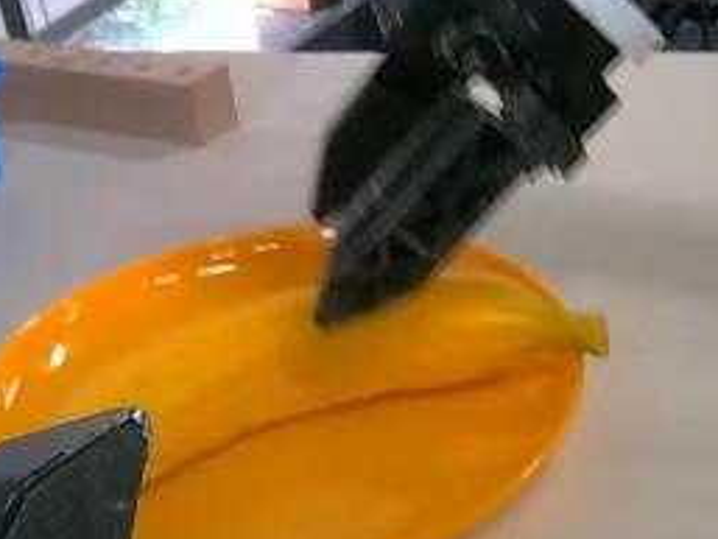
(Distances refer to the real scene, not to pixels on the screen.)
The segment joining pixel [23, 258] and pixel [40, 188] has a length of 3 inches.
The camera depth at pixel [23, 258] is 20 inches.
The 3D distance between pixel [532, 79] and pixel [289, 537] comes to 5 inches.
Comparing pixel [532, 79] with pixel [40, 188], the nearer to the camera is pixel [532, 79].
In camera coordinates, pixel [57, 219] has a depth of 21 inches.
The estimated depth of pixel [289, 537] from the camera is 12 inches.
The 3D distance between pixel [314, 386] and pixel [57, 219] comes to 9 inches.
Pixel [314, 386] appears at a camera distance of 13 inches.
